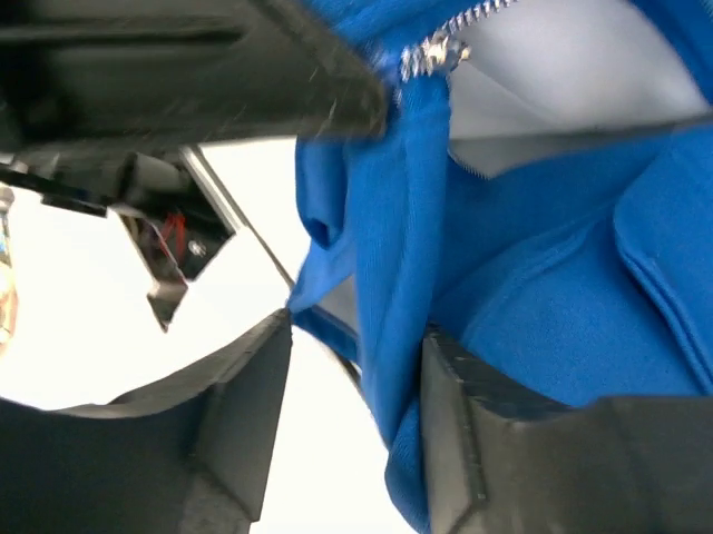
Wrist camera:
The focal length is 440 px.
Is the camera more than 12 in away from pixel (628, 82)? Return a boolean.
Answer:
False
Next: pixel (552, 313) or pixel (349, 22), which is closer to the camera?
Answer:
pixel (349, 22)
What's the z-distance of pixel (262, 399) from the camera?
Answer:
I'd estimate 4.3 in.
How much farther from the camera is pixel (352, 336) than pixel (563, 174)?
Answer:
Depth difference is 3.5 in.
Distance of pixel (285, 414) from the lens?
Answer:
Estimated at 14.0 in.
